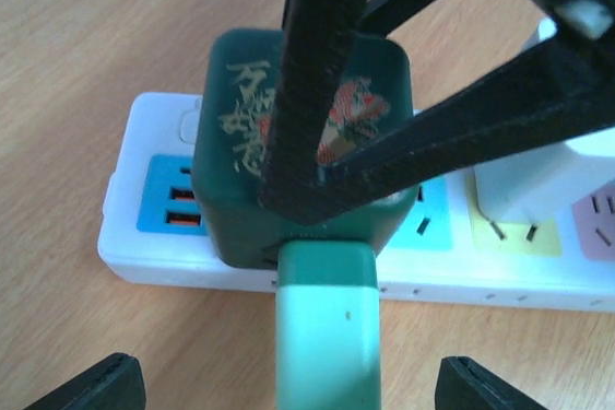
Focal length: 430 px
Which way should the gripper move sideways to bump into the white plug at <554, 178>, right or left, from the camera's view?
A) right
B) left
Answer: A
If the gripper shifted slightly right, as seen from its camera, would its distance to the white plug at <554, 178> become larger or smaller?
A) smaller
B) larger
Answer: A
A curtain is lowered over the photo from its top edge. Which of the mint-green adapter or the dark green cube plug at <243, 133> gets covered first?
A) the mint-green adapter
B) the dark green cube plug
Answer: B
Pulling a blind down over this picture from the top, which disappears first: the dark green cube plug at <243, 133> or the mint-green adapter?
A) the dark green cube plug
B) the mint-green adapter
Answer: A
